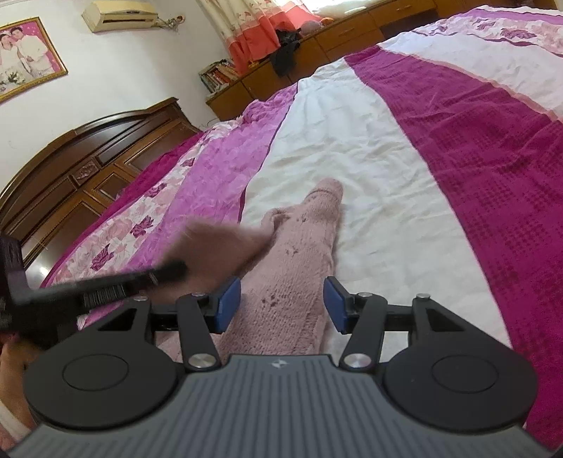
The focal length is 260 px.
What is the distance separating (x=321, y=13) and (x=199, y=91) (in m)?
1.411

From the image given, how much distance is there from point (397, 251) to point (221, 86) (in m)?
2.608

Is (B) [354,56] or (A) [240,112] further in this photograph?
(A) [240,112]

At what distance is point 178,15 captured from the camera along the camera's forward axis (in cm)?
206.9

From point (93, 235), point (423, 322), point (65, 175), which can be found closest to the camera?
point (423, 322)

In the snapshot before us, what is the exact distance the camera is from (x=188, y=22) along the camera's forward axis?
6.975ft

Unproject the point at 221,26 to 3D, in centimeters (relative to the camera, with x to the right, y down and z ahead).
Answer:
(-57.2, -188.6, 201.3)

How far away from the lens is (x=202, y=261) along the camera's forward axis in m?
0.225

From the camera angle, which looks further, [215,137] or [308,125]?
[215,137]

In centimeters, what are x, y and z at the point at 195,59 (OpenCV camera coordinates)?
(-91.8, -174.4, 236.1)

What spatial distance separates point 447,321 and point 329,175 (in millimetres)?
311

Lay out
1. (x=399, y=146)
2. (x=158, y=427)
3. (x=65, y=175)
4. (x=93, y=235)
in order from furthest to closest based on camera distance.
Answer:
(x=65, y=175) > (x=93, y=235) > (x=399, y=146) > (x=158, y=427)

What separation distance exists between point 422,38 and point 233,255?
3.600ft

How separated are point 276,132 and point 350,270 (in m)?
0.593

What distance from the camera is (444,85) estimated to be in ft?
1.156

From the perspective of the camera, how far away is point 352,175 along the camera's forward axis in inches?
13.19

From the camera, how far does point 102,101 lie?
1.281 meters

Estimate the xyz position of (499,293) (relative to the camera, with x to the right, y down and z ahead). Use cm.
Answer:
(14.2, 4.7, 12.2)

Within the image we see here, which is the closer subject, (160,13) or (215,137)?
(215,137)

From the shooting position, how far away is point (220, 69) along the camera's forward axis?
2.290 meters

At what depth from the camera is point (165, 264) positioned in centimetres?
21.4

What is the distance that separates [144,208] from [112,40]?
5.736ft

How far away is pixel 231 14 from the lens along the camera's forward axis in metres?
1.898
